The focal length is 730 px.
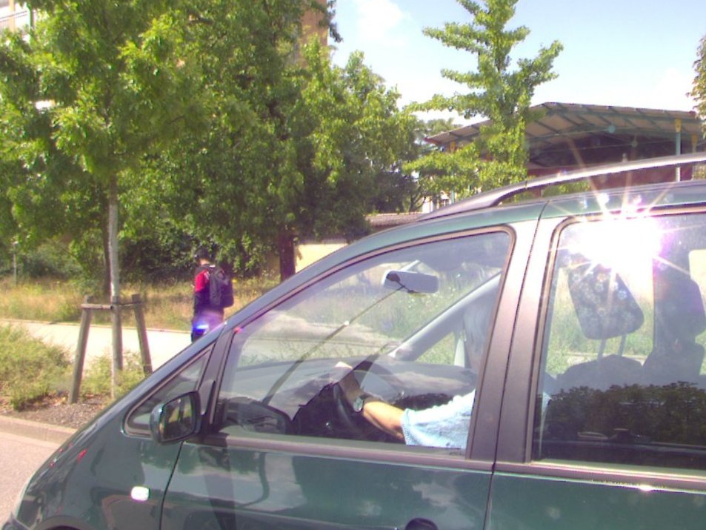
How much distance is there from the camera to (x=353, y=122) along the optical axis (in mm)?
18302

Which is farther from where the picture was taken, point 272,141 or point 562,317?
point 272,141

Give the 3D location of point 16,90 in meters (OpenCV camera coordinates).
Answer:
(-3.25, -1.64, 7.53)

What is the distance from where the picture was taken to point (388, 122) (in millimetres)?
17576

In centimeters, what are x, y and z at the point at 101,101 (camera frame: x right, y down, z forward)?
(-271, -171, 830)

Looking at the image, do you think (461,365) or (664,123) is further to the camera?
(664,123)

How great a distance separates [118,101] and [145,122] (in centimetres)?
112

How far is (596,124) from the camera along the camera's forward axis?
41.1m

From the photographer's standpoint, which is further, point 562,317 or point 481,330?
point 481,330

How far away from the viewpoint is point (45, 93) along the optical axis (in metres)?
7.58

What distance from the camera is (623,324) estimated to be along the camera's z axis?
154 centimetres

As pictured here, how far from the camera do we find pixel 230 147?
1988cm

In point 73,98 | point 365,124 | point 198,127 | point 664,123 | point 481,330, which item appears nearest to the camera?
point 481,330

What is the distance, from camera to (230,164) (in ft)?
63.9

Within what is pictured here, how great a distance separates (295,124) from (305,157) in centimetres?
118

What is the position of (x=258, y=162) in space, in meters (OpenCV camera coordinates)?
(-2.44, -2.59, 19.63)

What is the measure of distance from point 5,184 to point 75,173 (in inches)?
513

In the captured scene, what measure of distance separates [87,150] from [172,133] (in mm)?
1256

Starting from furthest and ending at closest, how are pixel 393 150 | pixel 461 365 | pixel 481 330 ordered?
pixel 393 150
pixel 461 365
pixel 481 330

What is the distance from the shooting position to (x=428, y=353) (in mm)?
3514

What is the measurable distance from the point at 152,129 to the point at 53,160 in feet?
3.53

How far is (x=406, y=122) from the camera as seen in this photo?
58.0 ft

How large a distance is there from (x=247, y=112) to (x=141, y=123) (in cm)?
147
